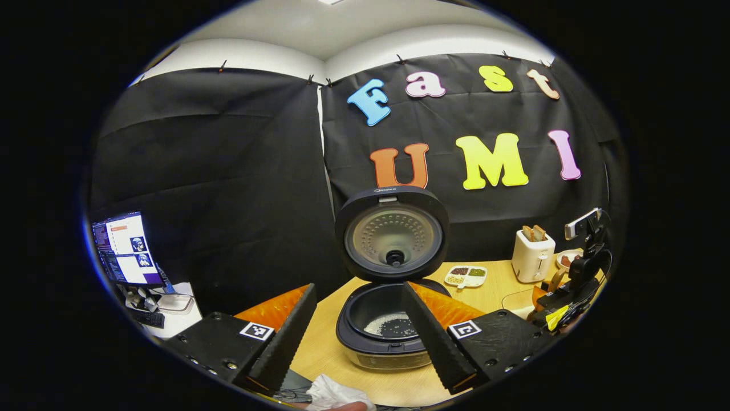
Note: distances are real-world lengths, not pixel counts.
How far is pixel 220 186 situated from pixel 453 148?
1.059 meters

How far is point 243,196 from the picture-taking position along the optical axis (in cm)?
69.8

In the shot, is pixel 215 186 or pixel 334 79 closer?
pixel 215 186

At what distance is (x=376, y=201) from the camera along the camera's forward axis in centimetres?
29.5

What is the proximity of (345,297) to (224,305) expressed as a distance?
0.633 m

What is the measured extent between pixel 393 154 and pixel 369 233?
63.7 cm

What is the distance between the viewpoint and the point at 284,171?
2.806ft

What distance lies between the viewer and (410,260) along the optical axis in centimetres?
36.2

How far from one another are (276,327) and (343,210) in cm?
25.1

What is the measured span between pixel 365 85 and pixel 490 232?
114.9 cm

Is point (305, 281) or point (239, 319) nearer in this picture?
point (239, 319)

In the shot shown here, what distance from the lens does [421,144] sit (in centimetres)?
79.5

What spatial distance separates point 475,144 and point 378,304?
2.620 ft

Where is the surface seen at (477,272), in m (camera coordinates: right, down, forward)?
(0.397, 0.258, 0.500)

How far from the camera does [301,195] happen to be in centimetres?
92.9

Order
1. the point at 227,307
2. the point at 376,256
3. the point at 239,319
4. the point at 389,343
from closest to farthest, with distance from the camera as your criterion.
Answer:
the point at 239,319 → the point at 389,343 → the point at 376,256 → the point at 227,307

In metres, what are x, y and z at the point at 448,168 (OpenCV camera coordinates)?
(0.387, -0.196, 0.737)

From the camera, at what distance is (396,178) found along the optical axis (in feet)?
2.833

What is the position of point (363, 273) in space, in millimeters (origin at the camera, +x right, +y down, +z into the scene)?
(3, 172, 386)

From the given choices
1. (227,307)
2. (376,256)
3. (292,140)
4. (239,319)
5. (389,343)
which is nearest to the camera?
(239,319)

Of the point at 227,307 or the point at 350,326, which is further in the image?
the point at 227,307

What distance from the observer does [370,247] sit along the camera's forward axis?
368 millimetres

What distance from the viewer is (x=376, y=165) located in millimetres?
902
